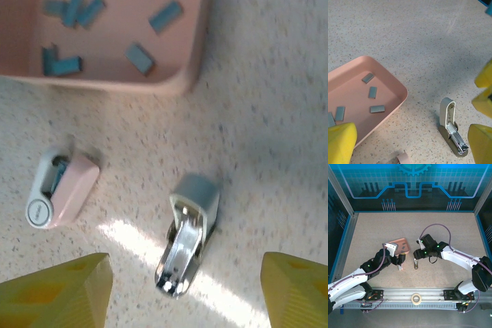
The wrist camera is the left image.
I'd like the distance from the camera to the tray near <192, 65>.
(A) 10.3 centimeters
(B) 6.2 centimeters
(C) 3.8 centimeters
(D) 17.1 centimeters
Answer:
(D)
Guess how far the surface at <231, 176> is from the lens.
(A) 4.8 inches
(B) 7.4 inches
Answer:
(B)
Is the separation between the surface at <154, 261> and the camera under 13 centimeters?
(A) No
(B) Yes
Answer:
(A)
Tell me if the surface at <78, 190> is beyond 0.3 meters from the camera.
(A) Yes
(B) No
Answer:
(B)
